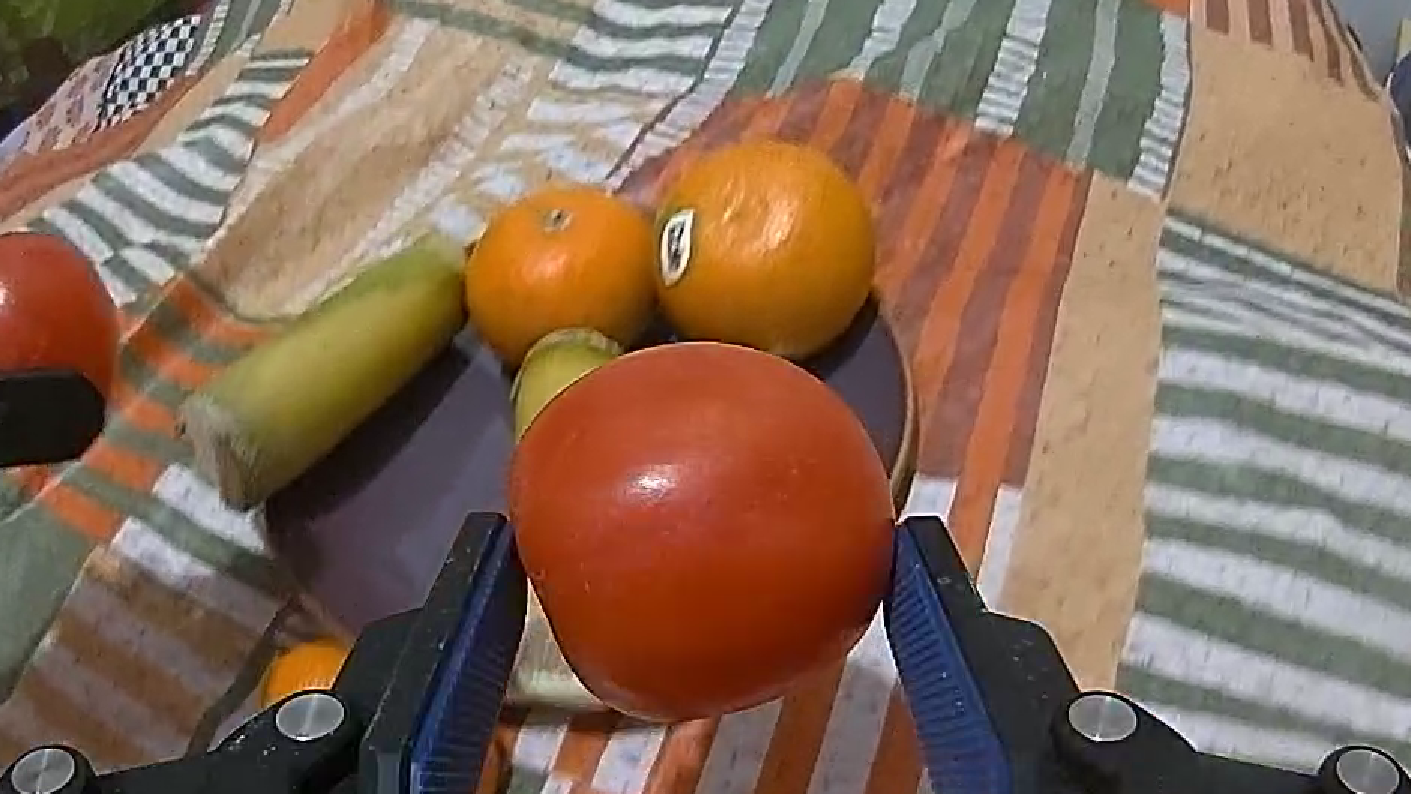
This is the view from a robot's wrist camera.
<question>Is a small leftward camera yaw a good way to centre the dark purple plate located at 361,530?</question>
<answer>Yes.</answer>
<question>Would the small orange fruit located at 761,225 need a longer hook than the tomato located at 703,511 to pull it in to the camera?</question>
<answer>Yes.</answer>
<question>If you ran a tape measure from the lens to each object, which of the tomato located at 703,511 or the small orange fruit located at 761,225 would give the larger reading?</question>
<answer>The small orange fruit.</answer>
